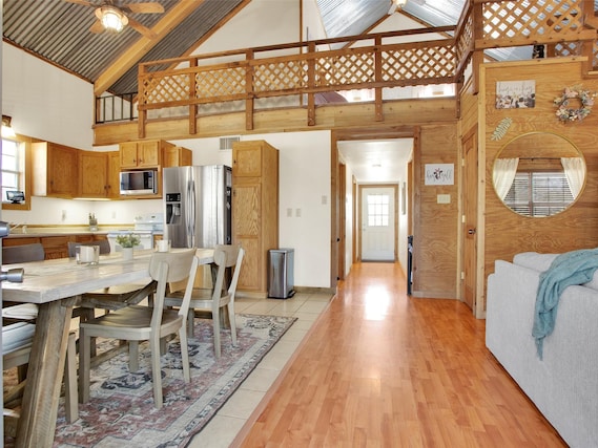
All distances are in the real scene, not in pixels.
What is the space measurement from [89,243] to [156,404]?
1296 mm

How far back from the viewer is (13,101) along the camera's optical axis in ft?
15.0

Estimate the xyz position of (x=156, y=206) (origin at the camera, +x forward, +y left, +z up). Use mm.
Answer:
(5554, 2318, 291)

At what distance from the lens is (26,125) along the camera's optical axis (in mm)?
4755

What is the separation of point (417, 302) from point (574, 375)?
2.83m

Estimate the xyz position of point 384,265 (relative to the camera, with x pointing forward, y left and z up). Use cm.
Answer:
(805, -201, -99)

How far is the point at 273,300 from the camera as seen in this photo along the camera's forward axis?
4338 mm

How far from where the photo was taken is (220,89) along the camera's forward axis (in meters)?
5.18

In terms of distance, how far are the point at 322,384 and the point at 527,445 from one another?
103 cm

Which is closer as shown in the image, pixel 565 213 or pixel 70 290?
pixel 70 290

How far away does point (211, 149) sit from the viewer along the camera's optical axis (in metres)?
5.19

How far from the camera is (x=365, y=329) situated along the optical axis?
313 centimetres

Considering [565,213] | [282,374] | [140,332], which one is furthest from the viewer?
[565,213]

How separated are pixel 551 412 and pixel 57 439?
7.45 ft

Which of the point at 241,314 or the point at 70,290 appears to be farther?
the point at 241,314

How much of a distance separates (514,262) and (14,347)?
284 centimetres

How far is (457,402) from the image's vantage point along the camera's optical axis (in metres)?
1.87

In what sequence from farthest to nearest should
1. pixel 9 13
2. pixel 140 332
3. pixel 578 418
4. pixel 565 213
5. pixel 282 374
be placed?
pixel 9 13 > pixel 565 213 > pixel 282 374 > pixel 140 332 > pixel 578 418

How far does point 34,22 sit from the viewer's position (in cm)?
453

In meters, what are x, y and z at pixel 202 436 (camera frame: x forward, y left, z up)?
(1.56, 0.44, -0.97)

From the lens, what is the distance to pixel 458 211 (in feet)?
14.3

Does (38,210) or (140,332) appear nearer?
(140,332)

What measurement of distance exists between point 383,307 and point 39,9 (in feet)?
18.9
